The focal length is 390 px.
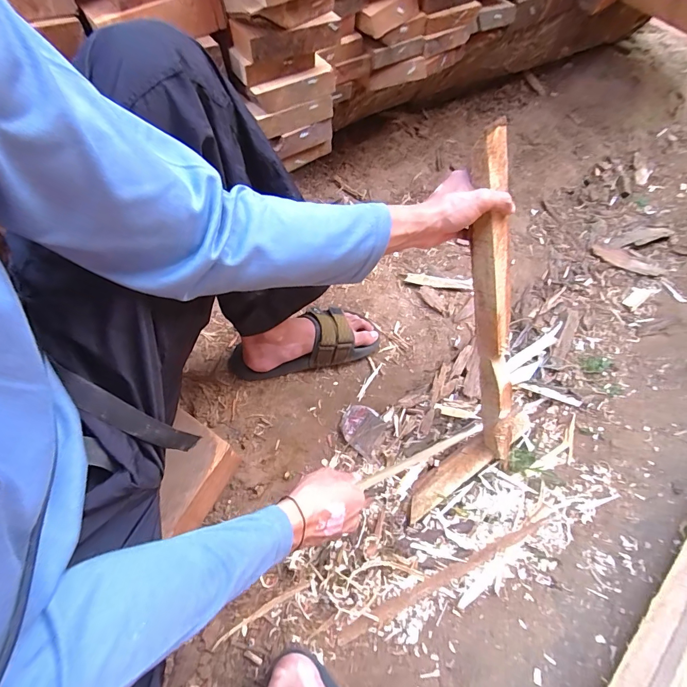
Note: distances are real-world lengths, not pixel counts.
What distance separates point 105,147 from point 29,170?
0.04 metres

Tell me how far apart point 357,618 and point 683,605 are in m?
0.42

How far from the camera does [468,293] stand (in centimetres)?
79.1

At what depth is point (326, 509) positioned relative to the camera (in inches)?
17.05

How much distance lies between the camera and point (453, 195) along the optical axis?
0.45m

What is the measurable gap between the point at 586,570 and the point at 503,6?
1051mm

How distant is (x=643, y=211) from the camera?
3.371 feet

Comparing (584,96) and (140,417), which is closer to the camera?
(140,417)

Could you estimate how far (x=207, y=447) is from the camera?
53.7 cm

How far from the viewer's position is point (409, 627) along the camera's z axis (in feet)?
1.92

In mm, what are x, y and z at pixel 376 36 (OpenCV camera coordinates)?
(57, -531, 673)

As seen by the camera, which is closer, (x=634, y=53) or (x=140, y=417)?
(x=140, y=417)

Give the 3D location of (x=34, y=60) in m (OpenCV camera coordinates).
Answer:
(-0.169, -0.155, 0.213)

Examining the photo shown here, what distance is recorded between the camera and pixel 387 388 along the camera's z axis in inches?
28.51

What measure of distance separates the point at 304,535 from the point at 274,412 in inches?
11.04

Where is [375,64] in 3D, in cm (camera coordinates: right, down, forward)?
(5.9, -50.9, 71.1)

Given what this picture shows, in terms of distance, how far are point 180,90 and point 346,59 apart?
1.591 ft

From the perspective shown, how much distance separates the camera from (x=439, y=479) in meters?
0.68

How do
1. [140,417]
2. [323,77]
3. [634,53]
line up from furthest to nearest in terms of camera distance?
[634,53] → [323,77] → [140,417]

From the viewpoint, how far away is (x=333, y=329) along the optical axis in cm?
67.6

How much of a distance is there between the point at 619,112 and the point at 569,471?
1.06 meters

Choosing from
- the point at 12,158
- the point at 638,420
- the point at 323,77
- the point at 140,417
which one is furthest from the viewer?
the point at 638,420

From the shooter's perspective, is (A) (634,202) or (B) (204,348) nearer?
(B) (204,348)
